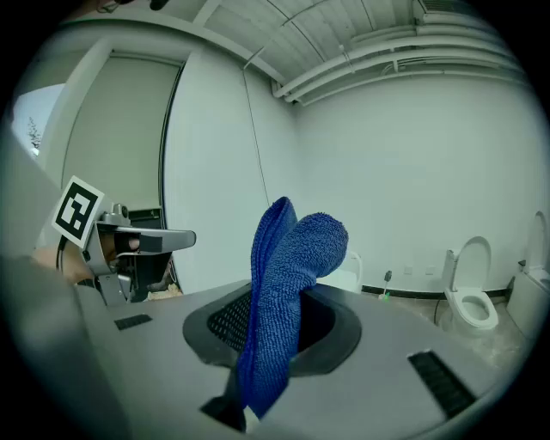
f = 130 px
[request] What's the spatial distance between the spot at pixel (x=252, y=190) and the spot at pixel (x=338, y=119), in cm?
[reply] In the real scene, the spot at pixel (x=252, y=190) and the spot at pixel (x=338, y=119) are separated by 141.4 cm, point to point.
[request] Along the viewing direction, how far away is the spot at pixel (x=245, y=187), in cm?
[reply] Relative to the camera, the spot at pixel (x=245, y=187) sits at a depth of 105.5 cm.
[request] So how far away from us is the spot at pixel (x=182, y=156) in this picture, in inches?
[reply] The range from the camera to the spot at pixel (x=182, y=156) is 26.7 in.
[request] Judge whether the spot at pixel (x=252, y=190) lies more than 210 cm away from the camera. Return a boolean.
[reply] false
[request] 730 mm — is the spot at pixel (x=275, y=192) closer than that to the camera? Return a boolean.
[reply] false
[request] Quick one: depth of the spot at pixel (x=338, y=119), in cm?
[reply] The camera is separated from the spot at pixel (x=338, y=119) by 131.6 cm.
